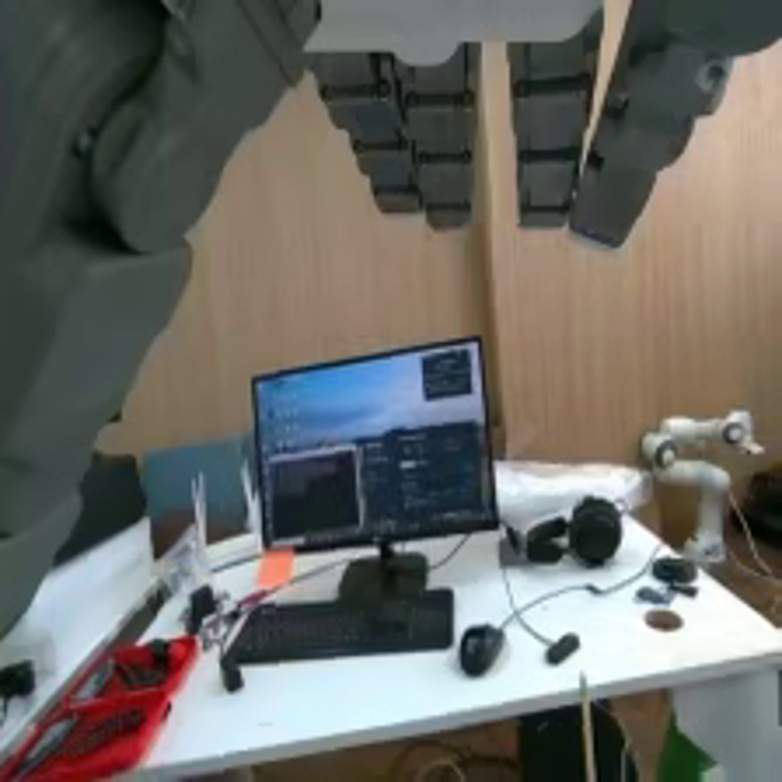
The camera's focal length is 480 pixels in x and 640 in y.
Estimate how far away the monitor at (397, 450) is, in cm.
111.4
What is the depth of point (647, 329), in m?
2.651
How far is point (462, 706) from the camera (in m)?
0.726
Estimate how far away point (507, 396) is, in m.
2.623
